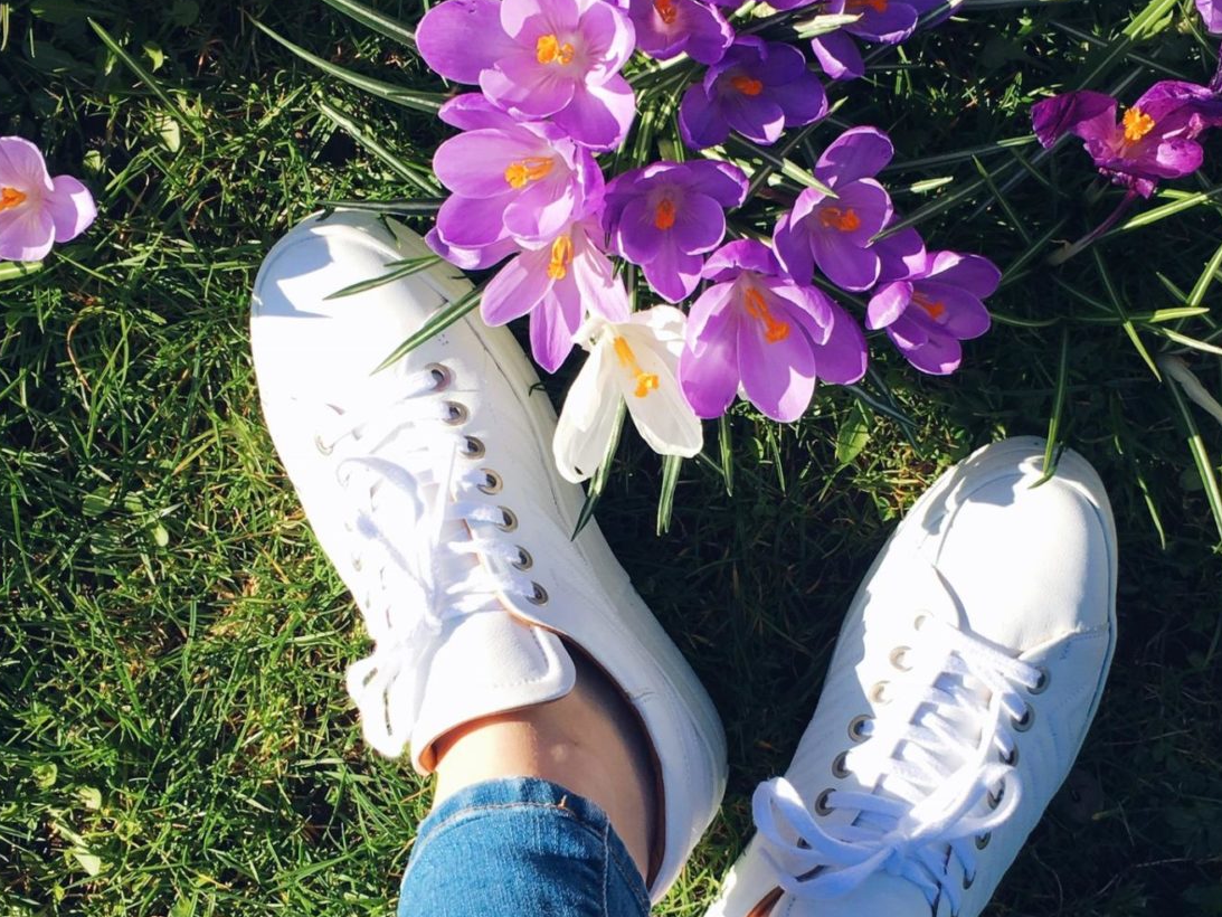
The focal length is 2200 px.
The camera is separated from the white shoelace @ [422, 541] by 82.3cm.
The length of the white sneaker @ [458, 519] is about 28.1cm.
Of the purple crocus flower @ [545, 43] and the white sneaker @ [458, 519], the camera is closer to the purple crocus flower.
From where the picture was taken, the shoe tongue @ [488, 676] is about 79.0cm away.
For the white sneaker @ [458, 519], the width is 9.1cm.
